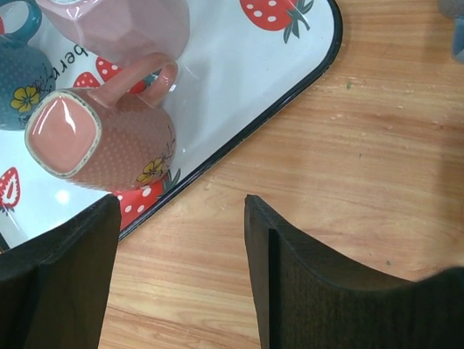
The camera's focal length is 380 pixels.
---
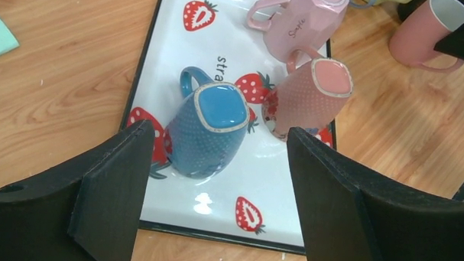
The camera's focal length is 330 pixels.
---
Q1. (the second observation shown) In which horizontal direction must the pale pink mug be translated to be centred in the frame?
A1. Left

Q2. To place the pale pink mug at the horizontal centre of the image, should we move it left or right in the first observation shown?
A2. Right

